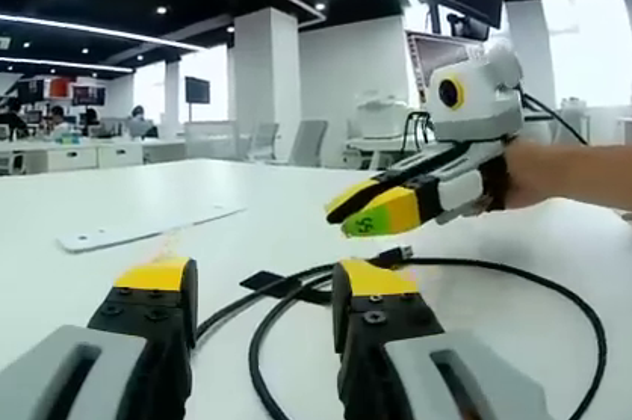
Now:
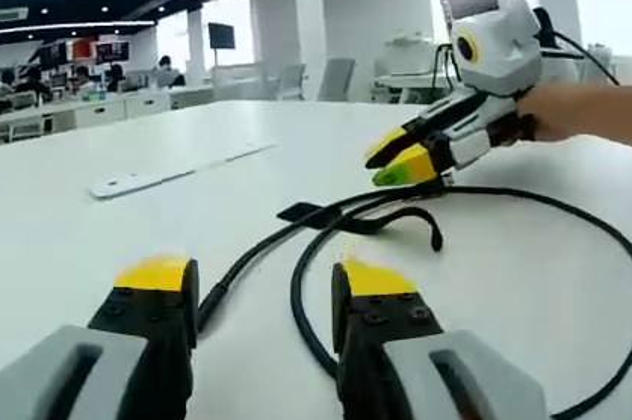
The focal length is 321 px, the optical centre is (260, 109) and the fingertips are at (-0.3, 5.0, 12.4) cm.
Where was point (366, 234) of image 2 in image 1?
[323, 304]
